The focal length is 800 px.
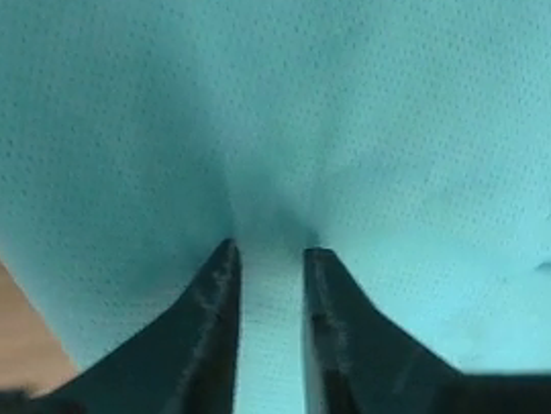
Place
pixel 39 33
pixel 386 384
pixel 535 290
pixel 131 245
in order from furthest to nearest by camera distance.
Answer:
1. pixel 535 290
2. pixel 131 245
3. pixel 39 33
4. pixel 386 384

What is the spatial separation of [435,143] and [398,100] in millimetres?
12

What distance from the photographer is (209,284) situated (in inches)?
4.95

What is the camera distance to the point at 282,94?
0.13 m

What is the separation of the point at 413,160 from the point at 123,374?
73 mm

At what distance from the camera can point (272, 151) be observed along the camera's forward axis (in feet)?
0.45

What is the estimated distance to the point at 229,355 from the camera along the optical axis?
0.385 feet

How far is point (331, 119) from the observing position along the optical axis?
134 millimetres

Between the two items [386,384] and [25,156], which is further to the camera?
[25,156]

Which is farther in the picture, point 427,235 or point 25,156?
point 427,235

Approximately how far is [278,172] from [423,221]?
32mm

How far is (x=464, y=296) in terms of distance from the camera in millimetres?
169

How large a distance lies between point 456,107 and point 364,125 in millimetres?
17

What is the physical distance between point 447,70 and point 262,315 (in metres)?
0.06

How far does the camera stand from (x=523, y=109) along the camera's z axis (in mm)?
144

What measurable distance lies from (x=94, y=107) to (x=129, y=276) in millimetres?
33

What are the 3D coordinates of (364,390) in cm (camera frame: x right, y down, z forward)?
(0.9, 1.9, 8.3)

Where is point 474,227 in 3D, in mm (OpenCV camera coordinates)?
(39, 4, 157)

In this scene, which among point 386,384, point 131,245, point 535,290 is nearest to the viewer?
point 386,384

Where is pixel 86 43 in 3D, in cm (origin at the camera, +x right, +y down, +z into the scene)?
(-2.8, -2.4, 11.9)

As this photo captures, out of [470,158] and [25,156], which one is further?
[470,158]

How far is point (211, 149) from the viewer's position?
0.13 meters

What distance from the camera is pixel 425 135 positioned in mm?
141
